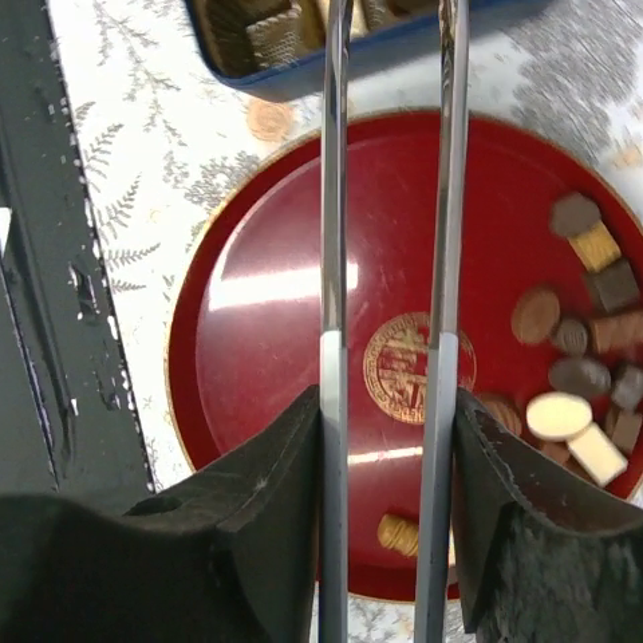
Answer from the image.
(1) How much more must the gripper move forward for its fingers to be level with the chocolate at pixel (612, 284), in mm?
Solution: Something like 155 mm.
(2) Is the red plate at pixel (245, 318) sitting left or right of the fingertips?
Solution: Should be left.
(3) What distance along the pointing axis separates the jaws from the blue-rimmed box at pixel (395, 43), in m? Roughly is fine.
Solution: Still 0.21 m.
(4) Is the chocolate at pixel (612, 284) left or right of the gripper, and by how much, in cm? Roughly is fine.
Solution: Should be 13 cm to the right.
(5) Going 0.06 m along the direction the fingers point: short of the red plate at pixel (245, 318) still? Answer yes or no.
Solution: yes
